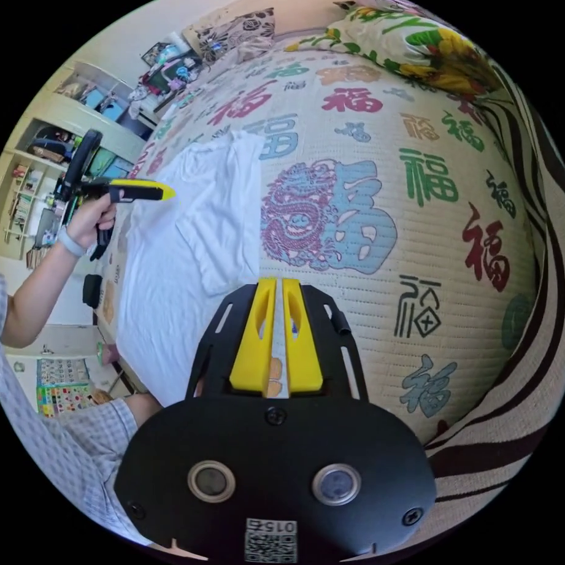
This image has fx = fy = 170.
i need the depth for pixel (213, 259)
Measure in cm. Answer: Around 28.5 centimeters.
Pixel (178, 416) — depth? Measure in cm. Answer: That's 4.0 centimeters.
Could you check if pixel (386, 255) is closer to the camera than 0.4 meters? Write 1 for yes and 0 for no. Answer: 1
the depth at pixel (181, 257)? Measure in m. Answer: Looks like 0.319 meters.
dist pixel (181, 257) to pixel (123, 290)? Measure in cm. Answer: Straight line: 33.6 centimeters.
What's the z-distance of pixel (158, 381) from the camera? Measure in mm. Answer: About 331 millimeters.
